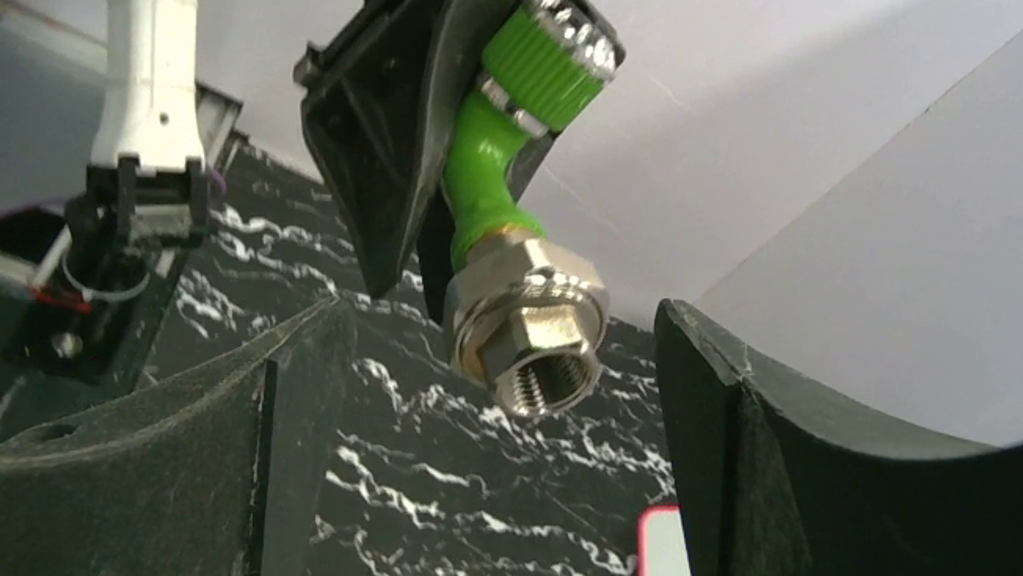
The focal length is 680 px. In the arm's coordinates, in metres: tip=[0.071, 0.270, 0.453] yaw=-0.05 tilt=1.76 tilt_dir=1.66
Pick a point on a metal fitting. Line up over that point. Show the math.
Metal fitting: at (527, 295)
Going straight down, the gripper lands at: (486, 327)
Gap right in the image: about 0.005 m
Gap up in the image: about 0.005 m
Image right, in the arm's axes = (cos(yaw), sin(yaw)) = (cos(-0.05), sin(-0.05)) = (0.999, -0.050)
Image up, in the arm's axes = (-sin(yaw), cos(yaw)) = (0.050, 0.999)
Move = gap right * image right + gap up * image up = 0.005 * (0.999, -0.050) + 0.005 * (0.050, 0.999) = (0.005, 0.005) m
New position = tip + move = (0.071, 0.270) + (0.005, 0.005) = (0.076, 0.275) m
Distance to move = sqrt(0.005^2 + 0.005^2) = 0.007 m
Lined up before the move (within 0.02 m)? 0.007 < 0.02, so yes
